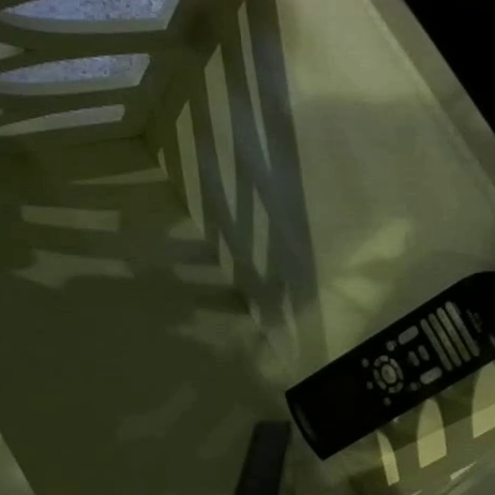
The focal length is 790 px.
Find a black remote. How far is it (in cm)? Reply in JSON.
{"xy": [407, 362], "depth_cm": 51.5}
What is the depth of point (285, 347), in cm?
63.5
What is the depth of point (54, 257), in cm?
58.1
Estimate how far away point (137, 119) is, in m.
0.65
